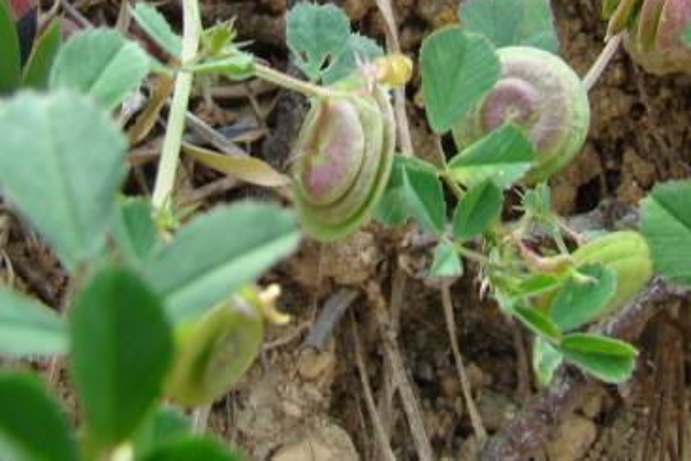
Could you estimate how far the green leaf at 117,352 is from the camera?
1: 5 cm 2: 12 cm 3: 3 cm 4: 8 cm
2: 12 cm
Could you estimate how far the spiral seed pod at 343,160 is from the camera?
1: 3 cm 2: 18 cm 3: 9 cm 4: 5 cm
2: 18 cm
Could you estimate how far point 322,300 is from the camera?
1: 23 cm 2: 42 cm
1: 23 cm
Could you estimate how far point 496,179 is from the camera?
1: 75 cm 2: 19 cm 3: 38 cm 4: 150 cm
2: 19 cm
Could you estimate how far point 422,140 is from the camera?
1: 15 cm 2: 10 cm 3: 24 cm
3: 24 cm
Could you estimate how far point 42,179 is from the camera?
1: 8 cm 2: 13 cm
2: 13 cm
